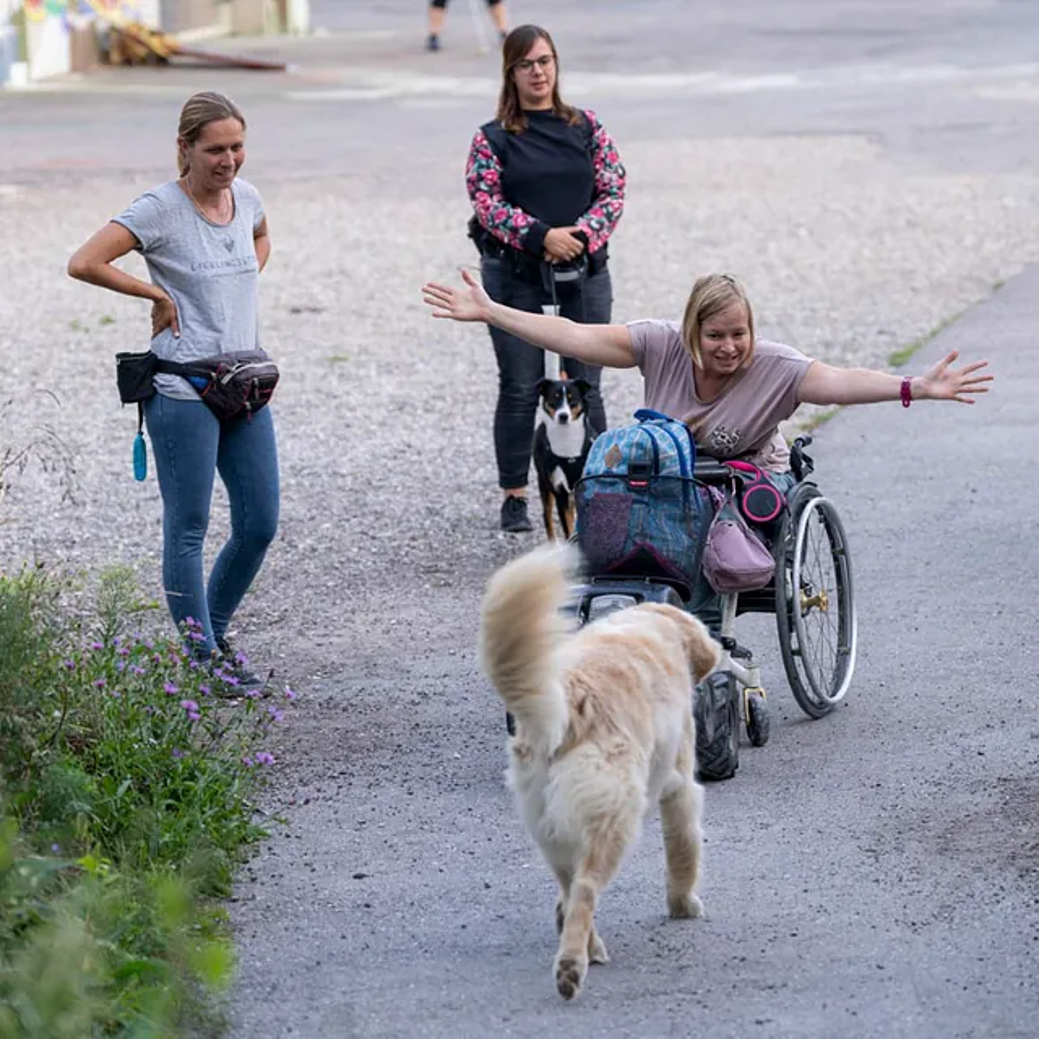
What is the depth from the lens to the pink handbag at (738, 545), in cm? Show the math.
Edges: (728, 496), (728, 594)
Actual size parallel to the image plane ≈ 29.9 cm
Size in the image = 594 - 496 = 98 px
Focal length ≈ 3830 px
Depth = focal length * actual size / size in the image = 3830 * 29.9 / 98 = 1168.5 cm
